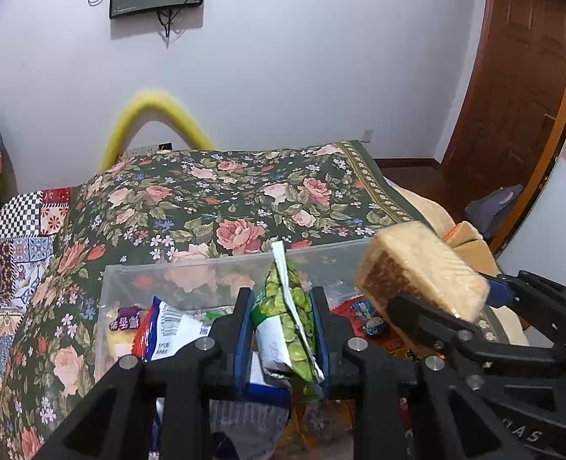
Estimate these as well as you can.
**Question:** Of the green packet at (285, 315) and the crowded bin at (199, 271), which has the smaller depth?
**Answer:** the green packet

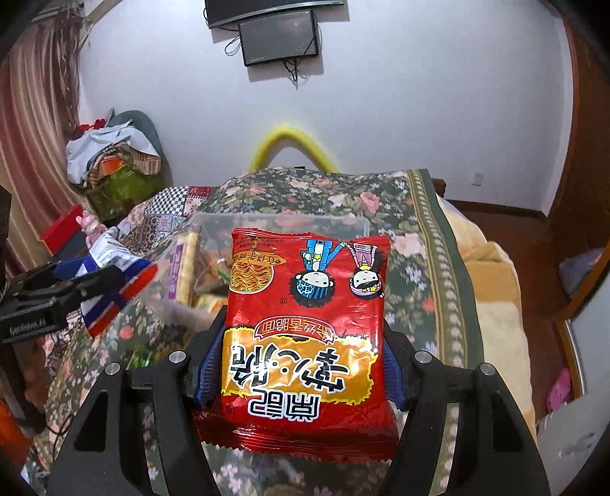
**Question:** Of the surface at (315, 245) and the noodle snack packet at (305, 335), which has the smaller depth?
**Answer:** the noodle snack packet at (305, 335)

